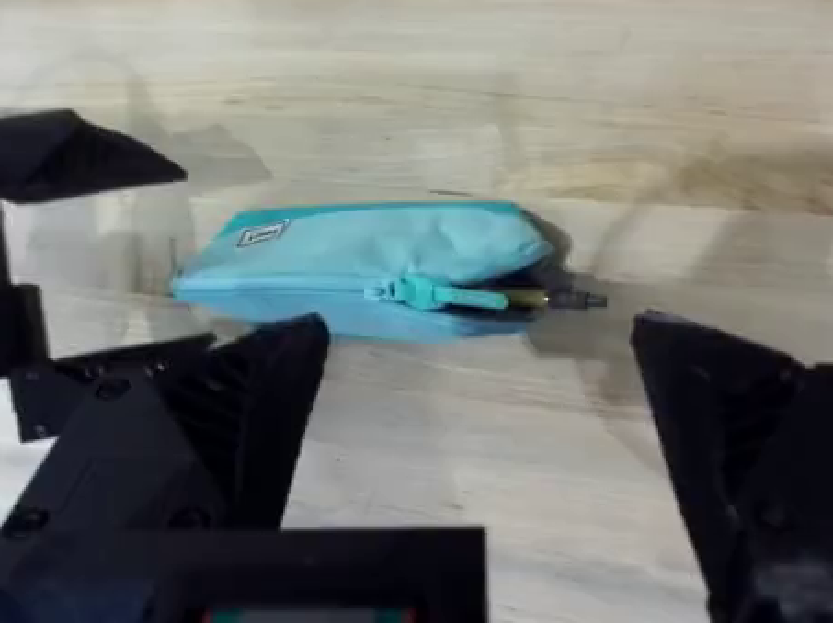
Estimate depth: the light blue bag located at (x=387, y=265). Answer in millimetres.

368 mm, roughly.

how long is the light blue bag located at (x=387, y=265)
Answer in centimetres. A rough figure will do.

Roughly 21 cm at its longest.

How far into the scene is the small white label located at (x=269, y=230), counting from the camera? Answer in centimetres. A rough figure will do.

Estimated at 42 cm.

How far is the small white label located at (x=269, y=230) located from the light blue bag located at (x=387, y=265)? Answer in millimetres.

I get 102 mm.

